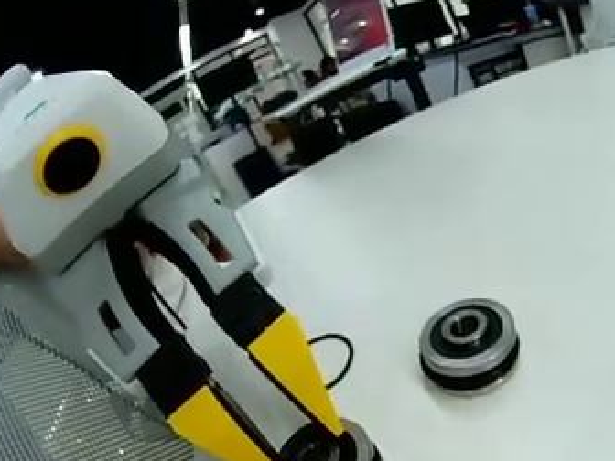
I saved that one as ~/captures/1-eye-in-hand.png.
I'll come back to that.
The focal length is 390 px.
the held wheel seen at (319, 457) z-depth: 12.1 centimetres
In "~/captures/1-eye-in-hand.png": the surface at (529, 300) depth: 16.2 centimetres
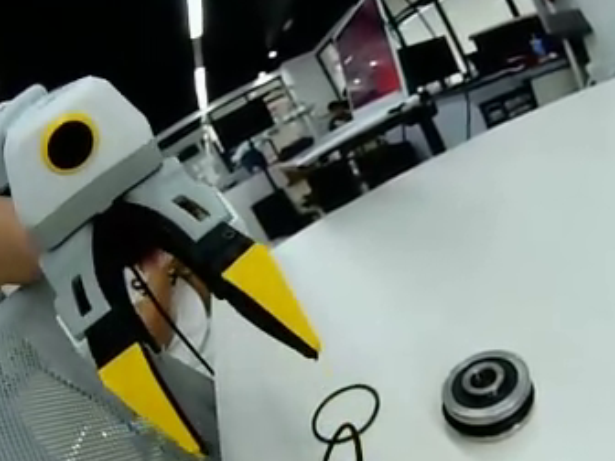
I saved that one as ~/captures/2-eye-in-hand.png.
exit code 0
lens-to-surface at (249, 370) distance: 30.1 centimetres
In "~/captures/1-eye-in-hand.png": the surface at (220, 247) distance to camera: 14.9 centimetres
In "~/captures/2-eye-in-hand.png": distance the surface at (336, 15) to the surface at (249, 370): 522.4 centimetres
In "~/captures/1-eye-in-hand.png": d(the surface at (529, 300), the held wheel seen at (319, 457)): 12.3 centimetres
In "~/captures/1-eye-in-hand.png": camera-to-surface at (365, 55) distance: 74.6 centimetres
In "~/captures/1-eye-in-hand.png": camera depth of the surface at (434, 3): 235.1 centimetres
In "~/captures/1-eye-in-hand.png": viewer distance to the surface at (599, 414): 9.6 centimetres
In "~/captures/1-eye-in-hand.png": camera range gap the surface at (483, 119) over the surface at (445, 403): 33.3 centimetres
